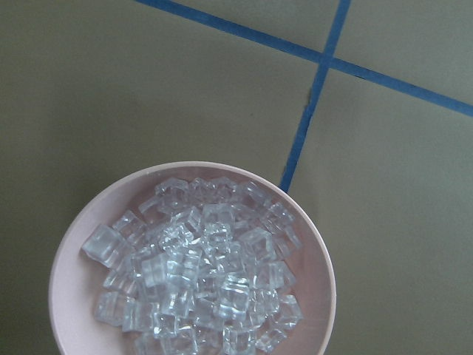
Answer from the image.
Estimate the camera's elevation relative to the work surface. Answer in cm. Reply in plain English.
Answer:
It's 32.6 centimetres up.
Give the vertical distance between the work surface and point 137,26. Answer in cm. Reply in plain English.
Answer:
It's 0.0 centimetres up.
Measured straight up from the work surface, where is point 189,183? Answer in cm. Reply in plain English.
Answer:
Its height is 4.1 centimetres.
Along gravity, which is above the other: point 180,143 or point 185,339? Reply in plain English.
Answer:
It's point 185,339.
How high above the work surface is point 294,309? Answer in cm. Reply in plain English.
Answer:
Its height is 5.4 centimetres.
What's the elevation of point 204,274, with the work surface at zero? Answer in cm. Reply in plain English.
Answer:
It's 5.8 centimetres up.
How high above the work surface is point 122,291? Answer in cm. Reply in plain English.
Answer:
Its height is 4.5 centimetres.
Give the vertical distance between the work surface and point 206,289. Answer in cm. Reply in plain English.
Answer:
It's 5.7 centimetres up.
